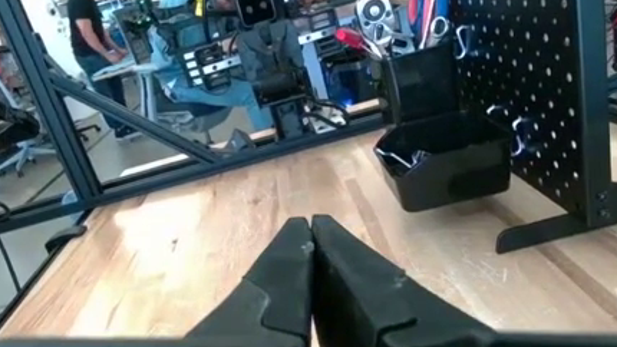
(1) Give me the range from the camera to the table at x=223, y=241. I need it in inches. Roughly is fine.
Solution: I'd say 20 in.
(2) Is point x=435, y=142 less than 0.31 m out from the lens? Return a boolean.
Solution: False
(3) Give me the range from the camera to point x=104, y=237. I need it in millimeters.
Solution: 608 mm, roughly.
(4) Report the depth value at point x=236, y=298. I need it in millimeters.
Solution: Looks like 66 mm.
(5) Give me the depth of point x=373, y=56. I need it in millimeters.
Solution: Roughly 511 mm.
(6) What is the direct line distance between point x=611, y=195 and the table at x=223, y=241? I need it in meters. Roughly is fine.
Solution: 0.36 m or so.
